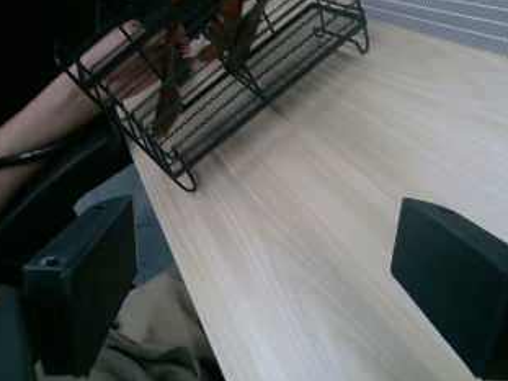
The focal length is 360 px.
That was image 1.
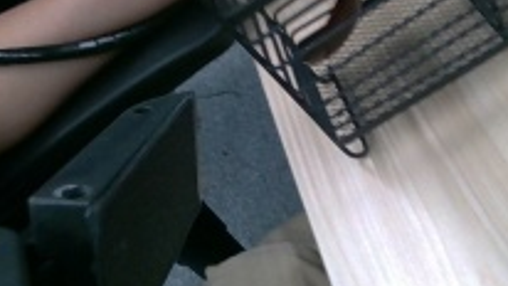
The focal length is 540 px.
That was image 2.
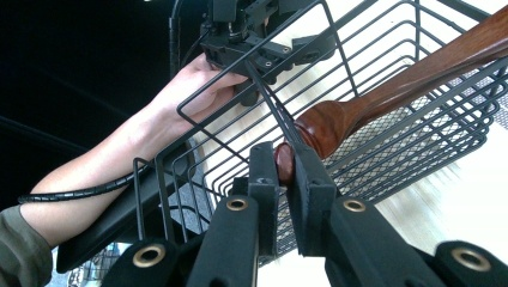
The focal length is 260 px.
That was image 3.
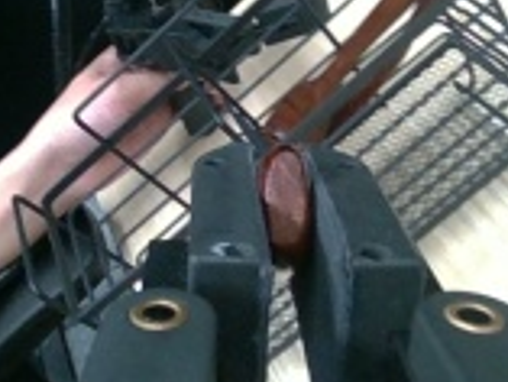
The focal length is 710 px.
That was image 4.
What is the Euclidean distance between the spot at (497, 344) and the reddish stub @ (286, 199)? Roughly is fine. 4 cm.
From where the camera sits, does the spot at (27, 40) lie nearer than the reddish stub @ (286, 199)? Nope.
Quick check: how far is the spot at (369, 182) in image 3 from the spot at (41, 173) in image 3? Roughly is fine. 118 cm.
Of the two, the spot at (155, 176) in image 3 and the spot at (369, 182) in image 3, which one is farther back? The spot at (155, 176) in image 3.
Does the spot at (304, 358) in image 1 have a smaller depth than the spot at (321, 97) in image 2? Yep.
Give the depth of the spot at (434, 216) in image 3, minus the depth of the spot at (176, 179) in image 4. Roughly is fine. -28 cm.
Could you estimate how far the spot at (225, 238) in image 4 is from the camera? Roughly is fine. 8 cm.
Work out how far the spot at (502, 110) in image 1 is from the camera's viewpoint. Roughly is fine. 22 cm.
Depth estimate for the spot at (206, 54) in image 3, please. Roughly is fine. 26 cm.
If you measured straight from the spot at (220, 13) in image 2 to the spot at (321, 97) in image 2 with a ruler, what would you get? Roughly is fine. 12 cm.
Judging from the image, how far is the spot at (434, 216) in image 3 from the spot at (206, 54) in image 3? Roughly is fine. 25 cm.
